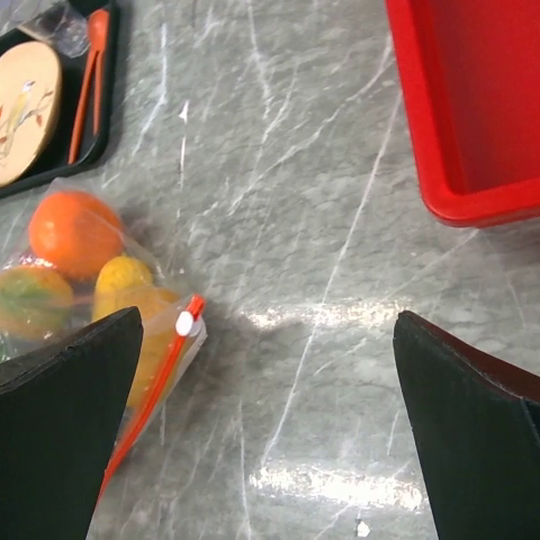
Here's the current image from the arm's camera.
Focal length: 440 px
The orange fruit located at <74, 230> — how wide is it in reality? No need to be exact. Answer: Roughly 8 cm
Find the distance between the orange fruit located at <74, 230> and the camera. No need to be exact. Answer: Roughly 37 cm
